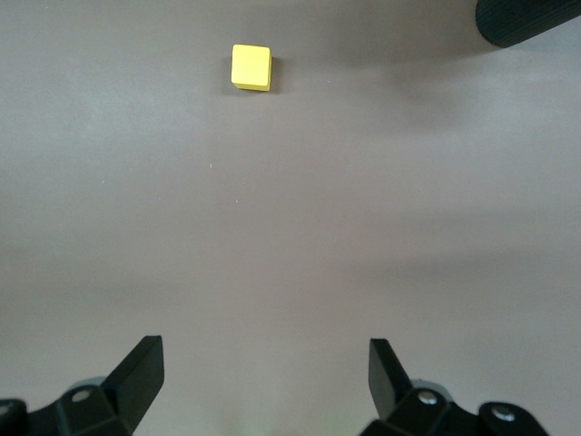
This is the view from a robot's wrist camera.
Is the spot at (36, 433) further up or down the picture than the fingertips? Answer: down
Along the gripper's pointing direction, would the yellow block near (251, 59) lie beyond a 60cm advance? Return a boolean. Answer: false
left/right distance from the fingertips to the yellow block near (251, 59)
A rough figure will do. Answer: left 4cm
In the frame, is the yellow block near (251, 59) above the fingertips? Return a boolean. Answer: true
